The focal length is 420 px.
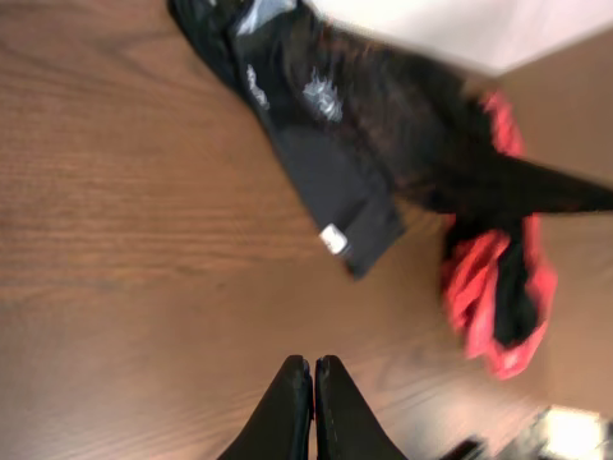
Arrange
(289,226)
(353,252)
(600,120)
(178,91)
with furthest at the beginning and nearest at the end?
(600,120)
(353,252)
(289,226)
(178,91)

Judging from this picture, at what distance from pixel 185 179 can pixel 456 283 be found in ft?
1.610

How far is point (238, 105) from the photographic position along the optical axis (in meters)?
0.525

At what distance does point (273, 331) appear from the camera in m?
0.513

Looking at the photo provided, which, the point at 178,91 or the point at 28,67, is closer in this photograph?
the point at 28,67

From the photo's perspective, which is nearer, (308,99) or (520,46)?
(308,99)

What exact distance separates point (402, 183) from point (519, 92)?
1.529ft

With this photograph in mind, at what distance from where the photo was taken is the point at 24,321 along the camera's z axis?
36.1 cm

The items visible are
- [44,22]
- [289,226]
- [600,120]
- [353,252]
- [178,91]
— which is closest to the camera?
[44,22]

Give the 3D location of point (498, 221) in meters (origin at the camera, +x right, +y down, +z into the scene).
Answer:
(0.349, -0.015, 0.744)

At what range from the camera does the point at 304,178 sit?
572 mm

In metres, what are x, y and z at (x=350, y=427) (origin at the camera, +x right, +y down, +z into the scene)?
(0.007, 0.029, 0.061)

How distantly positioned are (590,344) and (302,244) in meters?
0.716

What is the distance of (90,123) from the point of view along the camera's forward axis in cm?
41.5

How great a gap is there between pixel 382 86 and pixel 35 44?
1.641 feet

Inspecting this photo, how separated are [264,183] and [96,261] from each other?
0.218m

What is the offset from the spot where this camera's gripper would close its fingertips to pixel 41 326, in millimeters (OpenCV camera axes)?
(-235, 51, 273)

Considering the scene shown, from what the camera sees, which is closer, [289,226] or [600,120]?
[289,226]

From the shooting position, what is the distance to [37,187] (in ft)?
1.247

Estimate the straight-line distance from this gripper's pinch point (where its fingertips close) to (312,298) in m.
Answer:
0.464

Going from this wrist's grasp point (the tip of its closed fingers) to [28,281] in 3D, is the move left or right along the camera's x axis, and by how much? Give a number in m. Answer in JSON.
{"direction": "left", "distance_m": 0.245}

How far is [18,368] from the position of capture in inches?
13.93

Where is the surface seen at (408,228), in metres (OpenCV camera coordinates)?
(0.173, -0.003, 0.703)

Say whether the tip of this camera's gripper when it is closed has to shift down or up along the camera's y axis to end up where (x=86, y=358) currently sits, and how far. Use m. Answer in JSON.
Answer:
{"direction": "down", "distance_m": 0.085}

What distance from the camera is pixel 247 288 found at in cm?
49.8

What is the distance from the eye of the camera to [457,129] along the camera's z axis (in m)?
0.799

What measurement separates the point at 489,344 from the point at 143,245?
672 millimetres
